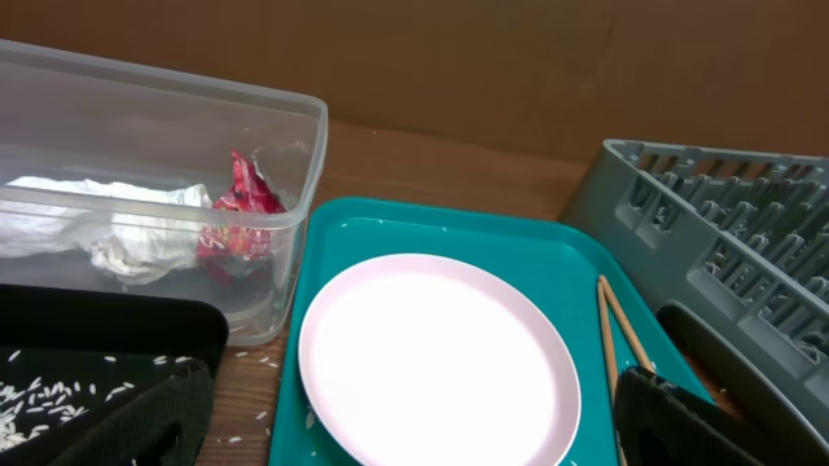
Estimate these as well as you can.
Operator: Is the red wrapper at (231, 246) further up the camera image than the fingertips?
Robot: Yes
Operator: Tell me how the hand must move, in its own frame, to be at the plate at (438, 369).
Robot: Right: 0.6 inches, down: 5.3 inches, forward: 5.7 inches
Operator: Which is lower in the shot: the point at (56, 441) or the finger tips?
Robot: The point at (56, 441)
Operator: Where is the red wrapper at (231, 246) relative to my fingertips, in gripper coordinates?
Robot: Left: 3.9 inches, down: 1.3 inches, forward: 5.1 inches
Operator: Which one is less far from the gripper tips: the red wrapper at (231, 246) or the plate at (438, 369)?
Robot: The red wrapper
